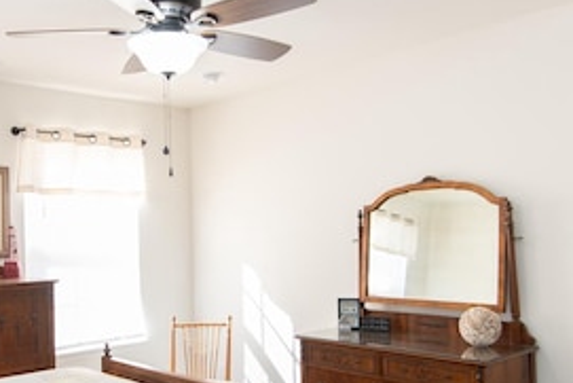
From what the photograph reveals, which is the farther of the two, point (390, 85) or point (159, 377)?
point (390, 85)

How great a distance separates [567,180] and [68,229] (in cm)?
313

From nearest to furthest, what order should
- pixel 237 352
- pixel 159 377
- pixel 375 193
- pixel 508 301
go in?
pixel 159 377 < pixel 508 301 < pixel 375 193 < pixel 237 352

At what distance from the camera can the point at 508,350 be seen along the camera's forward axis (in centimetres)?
329

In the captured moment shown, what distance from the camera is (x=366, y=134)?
414 cm

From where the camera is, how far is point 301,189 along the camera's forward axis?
4.49 m

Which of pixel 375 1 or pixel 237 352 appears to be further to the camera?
pixel 237 352

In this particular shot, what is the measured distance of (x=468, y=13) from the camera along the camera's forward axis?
339 centimetres

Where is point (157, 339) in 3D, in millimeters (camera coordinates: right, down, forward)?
(-1023, 1166, 4923)

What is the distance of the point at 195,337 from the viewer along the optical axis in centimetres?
472

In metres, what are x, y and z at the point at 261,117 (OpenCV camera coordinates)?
(-0.21, -0.53, 4.77)

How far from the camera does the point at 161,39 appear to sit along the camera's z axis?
2.26m

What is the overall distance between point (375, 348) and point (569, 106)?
4.92 ft

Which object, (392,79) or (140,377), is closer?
(140,377)

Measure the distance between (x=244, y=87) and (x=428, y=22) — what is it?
1586 mm

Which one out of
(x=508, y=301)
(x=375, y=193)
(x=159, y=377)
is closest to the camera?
(x=159, y=377)

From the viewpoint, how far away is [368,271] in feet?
13.1

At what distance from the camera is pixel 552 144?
11.2 ft

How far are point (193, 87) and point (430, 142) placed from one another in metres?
1.71

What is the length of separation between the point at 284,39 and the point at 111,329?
8.16 ft

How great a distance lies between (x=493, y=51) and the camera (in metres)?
3.60

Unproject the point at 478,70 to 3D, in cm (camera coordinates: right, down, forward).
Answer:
(99, -63, 365)

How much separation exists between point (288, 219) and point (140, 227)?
120 centimetres
